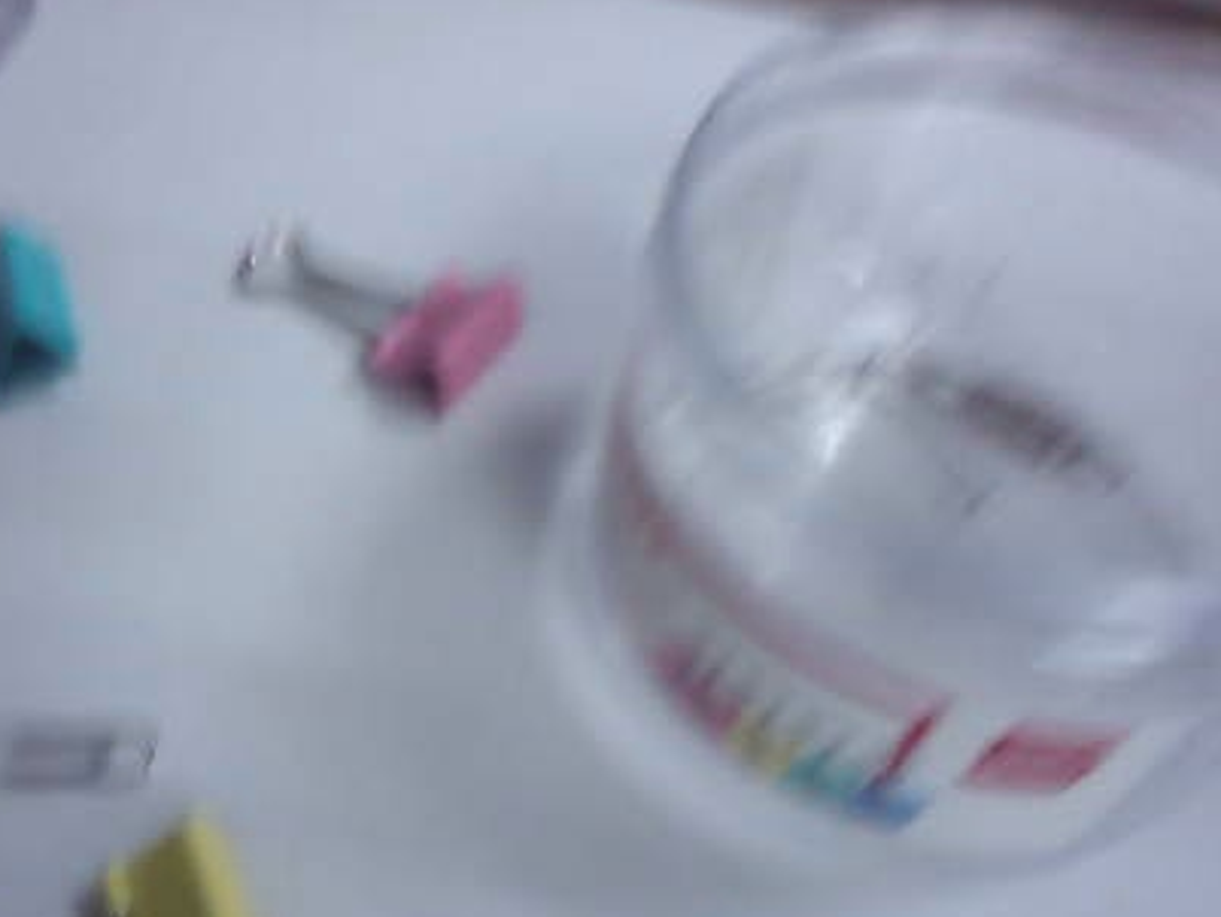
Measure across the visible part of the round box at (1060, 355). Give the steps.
True span ~ 11.6 cm
Opposite edges: (889, 874), (1156, 67)
Span in pixels = sqrt((1156 - 889)**2 + (874 - 67)**2) = 850 px
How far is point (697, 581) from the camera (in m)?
0.165
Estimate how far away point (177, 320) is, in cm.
23.4
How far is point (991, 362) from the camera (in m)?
0.246
